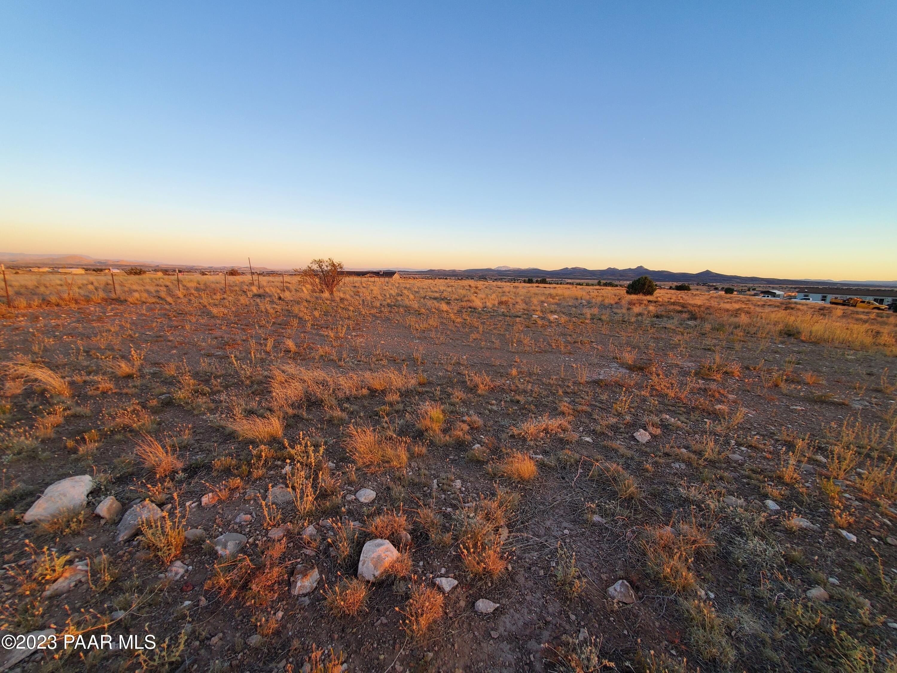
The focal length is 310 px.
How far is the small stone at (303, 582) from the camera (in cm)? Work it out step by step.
Edges: (303, 564), (303, 594)
Real span ≈ 22.7 cm
Span in pixels = 594 − 564 = 30 px
Depth = focal length × real span ÷ span in pixels = 310 × 22.7 ÷ 30 = 234.6 cm
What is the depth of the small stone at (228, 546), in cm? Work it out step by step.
Edges: (214, 542), (246, 542)
Real span ≈ 26.4 cm
Span in pixels = 246 − 214 = 32 px
Depth = focal length × real span ÷ span in pixels = 310 × 26.4 ÷ 32 = 255.8 cm
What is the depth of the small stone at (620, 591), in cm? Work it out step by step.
Edges: (617, 581), (633, 603)
Real span ≈ 20.1 cm
Span in pixels = √((633 − 617)² + (603 − 581)²) = 27 px
Depth = focal length × real span ÷ span in pixels = 310 × 20.1 ÷ 27 = 230.8 cm
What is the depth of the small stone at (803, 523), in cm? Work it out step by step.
Edges: (788, 523), (818, 527)
Real span ≈ 28.5 cm
Span in pixels = √((818 − 788)² + (527 − 523)²) = 30 px
Depth = focal length × real span ÷ span in pixels = 310 × 28.5 ÷ 30 = 294.5 cm
